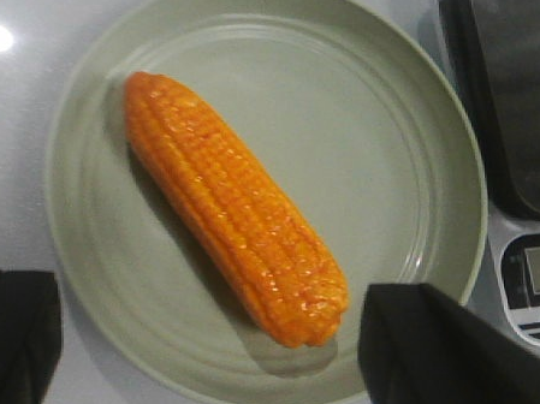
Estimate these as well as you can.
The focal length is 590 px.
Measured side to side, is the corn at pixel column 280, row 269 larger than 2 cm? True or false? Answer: True.
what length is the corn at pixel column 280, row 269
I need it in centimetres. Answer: Roughly 13.4 cm.
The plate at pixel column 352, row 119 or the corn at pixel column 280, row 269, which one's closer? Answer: The corn is nearer the lens.
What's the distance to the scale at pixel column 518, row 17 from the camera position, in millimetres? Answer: Its depth is about 295 mm.
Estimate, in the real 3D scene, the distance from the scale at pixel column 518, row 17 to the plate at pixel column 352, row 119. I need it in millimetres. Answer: Straight line: 96 mm.
